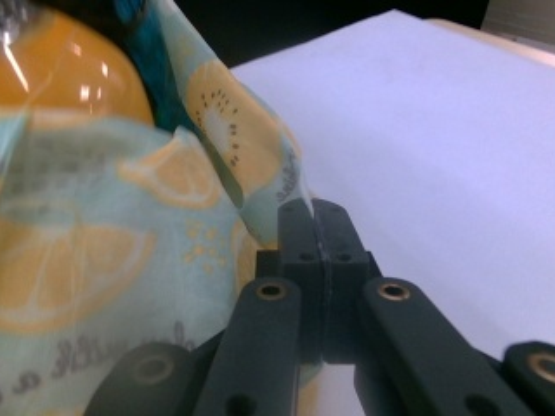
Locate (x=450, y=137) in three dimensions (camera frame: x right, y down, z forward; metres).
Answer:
(0.121, -0.049, 0.264)

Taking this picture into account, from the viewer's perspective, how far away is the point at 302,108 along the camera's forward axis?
0.313 meters

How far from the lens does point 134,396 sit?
0.049 m

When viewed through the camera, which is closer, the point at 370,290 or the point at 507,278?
the point at 370,290

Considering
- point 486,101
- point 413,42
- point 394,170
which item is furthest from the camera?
point 413,42

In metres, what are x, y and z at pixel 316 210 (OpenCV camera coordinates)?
(0.011, 0.001, 0.107)

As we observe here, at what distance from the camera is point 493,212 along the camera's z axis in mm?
212

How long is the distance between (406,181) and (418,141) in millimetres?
45

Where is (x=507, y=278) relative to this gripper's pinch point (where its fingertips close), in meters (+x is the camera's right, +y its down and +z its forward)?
(0.103, 0.028, 0.070)

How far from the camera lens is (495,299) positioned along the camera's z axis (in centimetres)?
17.5

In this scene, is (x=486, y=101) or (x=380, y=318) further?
(x=486, y=101)

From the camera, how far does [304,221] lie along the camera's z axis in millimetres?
98

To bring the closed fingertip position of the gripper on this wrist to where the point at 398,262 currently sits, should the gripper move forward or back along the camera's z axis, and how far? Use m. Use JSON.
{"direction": "forward", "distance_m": 0.082}

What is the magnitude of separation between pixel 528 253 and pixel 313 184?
12.4 centimetres

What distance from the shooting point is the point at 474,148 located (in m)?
0.253

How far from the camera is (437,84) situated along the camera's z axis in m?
0.318

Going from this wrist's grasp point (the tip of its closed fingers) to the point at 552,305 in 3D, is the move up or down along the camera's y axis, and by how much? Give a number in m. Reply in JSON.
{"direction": "down", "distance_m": 0.038}

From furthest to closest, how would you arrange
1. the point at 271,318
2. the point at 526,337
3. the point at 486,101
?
1. the point at 486,101
2. the point at 526,337
3. the point at 271,318

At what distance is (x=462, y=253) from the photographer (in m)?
0.195

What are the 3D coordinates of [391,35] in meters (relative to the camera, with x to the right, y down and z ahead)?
(0.120, -0.183, 0.397)

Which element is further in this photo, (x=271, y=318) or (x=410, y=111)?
(x=410, y=111)

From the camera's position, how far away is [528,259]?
18.9 cm

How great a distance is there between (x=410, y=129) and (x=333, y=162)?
0.067 meters

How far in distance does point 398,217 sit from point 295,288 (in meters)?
0.162

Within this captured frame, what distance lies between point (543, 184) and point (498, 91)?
0.112 metres

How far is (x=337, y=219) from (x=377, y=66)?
0.297 meters

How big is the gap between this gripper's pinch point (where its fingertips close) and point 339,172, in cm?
14.5
